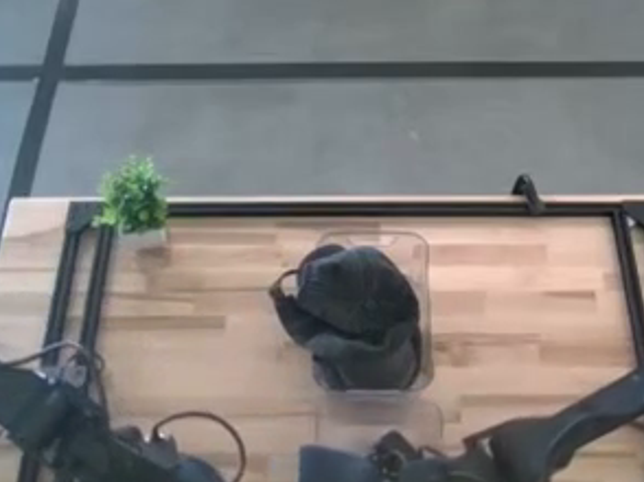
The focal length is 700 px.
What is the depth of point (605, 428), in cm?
69.5
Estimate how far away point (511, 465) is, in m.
0.742
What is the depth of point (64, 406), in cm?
72.7
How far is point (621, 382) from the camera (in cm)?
69.1
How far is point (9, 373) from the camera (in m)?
0.719
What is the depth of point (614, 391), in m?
0.694
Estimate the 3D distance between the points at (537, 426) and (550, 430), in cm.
1.4
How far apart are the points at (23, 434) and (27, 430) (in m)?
0.006
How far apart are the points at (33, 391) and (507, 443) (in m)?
0.499
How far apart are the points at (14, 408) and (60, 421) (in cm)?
4.6
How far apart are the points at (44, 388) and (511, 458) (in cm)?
49.4
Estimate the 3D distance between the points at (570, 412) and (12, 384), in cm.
57.5
